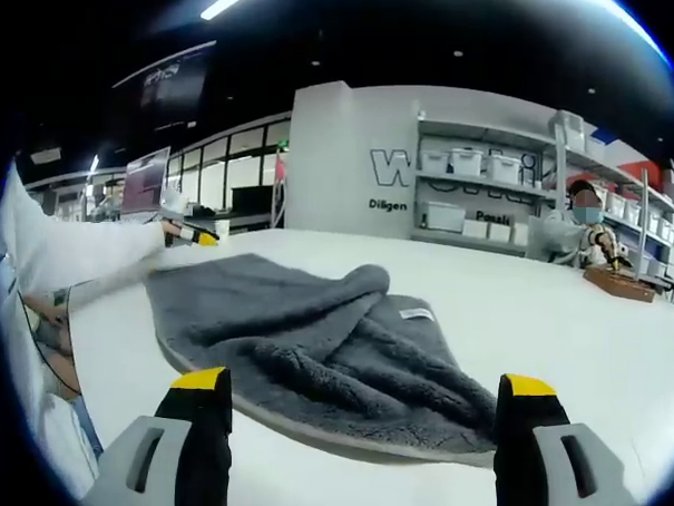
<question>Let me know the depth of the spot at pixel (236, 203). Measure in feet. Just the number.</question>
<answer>12.8</answer>
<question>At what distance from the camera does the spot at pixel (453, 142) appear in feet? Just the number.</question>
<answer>7.5</answer>
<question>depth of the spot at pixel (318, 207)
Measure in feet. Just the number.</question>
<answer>10.0</answer>
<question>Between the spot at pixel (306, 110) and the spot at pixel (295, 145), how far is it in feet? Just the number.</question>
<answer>1.7</answer>
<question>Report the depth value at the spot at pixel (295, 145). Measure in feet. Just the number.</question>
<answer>9.6</answer>
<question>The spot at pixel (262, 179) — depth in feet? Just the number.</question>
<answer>13.1</answer>
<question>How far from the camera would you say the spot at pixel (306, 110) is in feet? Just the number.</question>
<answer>9.1</answer>
